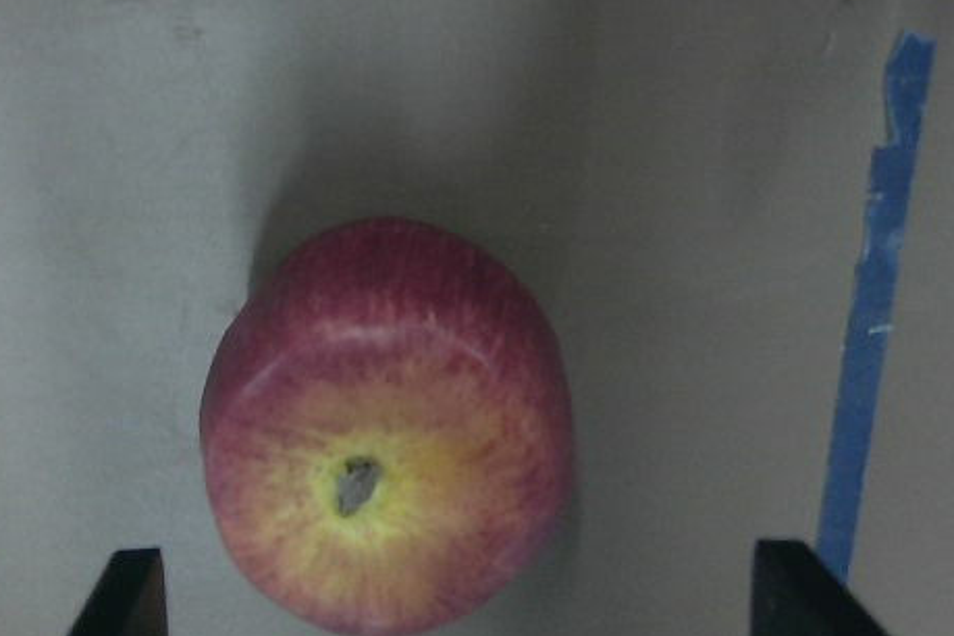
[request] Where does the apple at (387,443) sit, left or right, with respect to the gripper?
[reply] left
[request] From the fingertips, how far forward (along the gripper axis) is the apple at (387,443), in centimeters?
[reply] 1.6
